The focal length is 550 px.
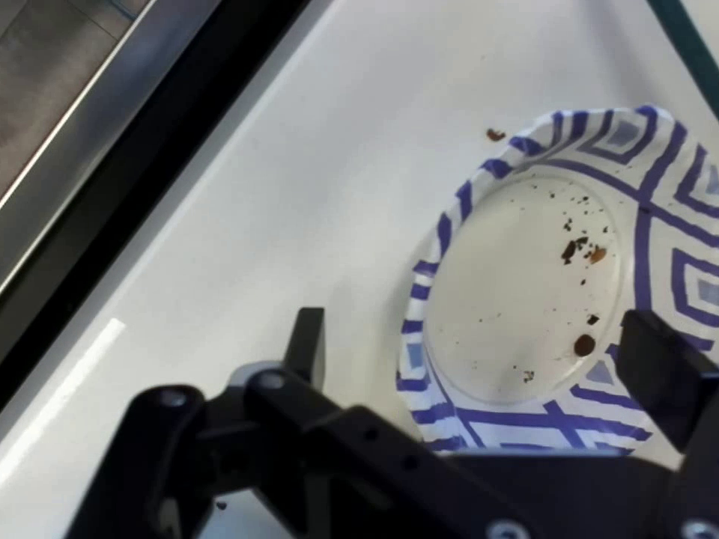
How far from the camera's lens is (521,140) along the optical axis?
164mm

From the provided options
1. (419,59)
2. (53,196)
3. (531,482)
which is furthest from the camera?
(53,196)

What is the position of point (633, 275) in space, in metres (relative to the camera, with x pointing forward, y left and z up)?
(0.236, -0.118, -0.003)

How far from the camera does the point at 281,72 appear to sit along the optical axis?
0.173 metres

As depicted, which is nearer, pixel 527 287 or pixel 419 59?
pixel 419 59

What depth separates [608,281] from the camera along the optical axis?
0.238 meters

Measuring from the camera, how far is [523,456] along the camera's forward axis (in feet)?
0.311

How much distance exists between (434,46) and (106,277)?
13.8 centimetres

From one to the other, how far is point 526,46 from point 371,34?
0.196 feet

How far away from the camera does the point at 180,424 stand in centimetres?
10.0

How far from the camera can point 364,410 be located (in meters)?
0.098

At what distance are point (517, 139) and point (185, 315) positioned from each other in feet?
0.393

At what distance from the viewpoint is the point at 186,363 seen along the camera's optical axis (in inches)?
7.42

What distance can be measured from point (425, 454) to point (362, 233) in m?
0.118

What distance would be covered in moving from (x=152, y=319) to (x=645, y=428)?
0.647 feet

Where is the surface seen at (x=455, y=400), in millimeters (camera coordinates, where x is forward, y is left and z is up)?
(214, -38, -51)

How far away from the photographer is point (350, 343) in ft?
0.681

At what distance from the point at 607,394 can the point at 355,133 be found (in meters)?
0.155

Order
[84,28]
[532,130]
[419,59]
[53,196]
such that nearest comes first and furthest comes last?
[532,130]
[419,59]
[53,196]
[84,28]

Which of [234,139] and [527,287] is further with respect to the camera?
[527,287]

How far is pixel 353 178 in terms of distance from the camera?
190 mm

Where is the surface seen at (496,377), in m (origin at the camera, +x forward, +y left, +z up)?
(0.233, -0.059, -0.046)

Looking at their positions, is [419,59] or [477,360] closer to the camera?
[419,59]
